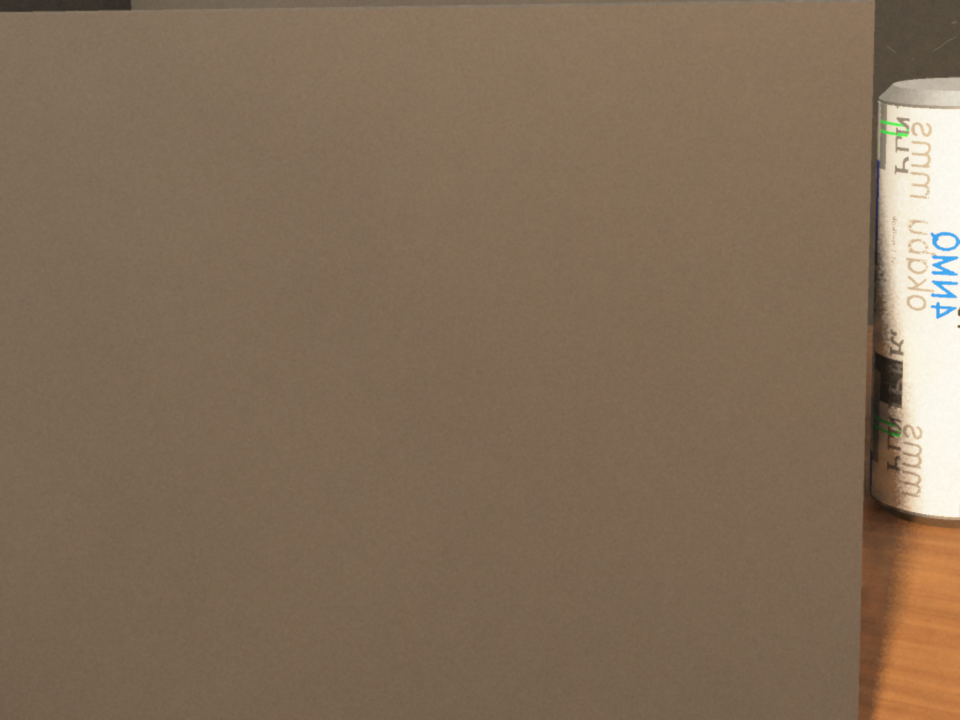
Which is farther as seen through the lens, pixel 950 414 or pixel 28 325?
pixel 950 414

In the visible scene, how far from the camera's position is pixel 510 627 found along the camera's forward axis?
41.6 centimetres

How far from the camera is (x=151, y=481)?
0.422 metres

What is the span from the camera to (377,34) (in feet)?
1.283

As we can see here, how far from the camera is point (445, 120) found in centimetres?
39.3

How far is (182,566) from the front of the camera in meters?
0.425

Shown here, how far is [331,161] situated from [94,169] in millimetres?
52

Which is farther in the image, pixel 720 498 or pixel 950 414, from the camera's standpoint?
pixel 950 414

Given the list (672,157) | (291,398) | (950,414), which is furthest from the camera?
(950,414)

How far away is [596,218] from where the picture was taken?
15.44 inches

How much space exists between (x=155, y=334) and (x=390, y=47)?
8.1cm

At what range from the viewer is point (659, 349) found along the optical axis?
396 millimetres

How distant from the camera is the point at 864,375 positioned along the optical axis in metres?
0.391

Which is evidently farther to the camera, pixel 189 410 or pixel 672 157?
pixel 189 410

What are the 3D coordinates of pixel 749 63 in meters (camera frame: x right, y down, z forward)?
(0.053, -0.059, 0.380)

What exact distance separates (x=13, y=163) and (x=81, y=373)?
0.155 ft

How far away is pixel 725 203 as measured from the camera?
0.387m

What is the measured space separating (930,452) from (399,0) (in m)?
0.311

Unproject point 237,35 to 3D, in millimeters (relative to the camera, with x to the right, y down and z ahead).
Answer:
(-50, -67, 396)

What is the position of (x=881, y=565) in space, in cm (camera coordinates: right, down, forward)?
(11.7, 6.0, 56.2)

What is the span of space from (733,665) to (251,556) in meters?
0.107

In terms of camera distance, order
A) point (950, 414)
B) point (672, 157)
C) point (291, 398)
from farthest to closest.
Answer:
point (950, 414), point (291, 398), point (672, 157)

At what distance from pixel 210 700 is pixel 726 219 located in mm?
158
